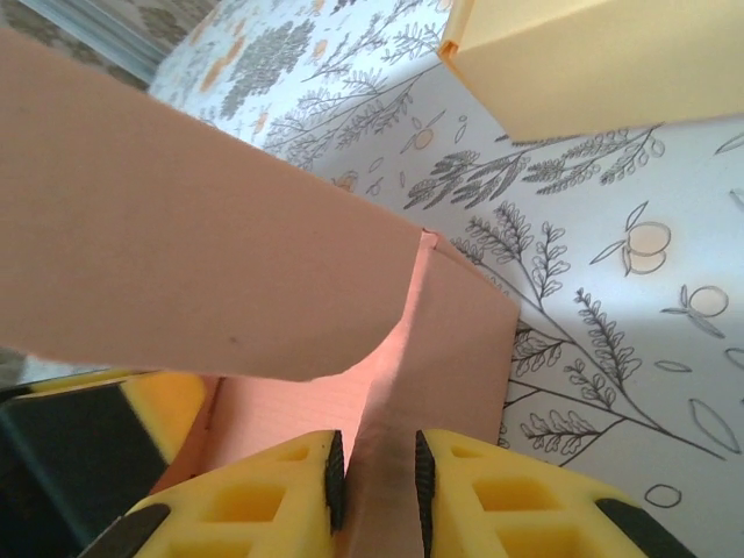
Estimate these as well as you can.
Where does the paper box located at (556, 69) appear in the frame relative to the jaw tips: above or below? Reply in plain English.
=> In the frame, the paper box located at (556, 69) is above the jaw tips.
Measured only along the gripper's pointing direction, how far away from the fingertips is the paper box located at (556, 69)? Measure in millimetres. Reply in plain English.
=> Along the gripper's pointing direction, the paper box located at (556, 69) lies ahead of the fingertips by 55 mm.
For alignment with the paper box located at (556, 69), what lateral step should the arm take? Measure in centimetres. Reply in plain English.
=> The left/right displacement of the paper box located at (556, 69) relative to the tool tip is 4 cm right.
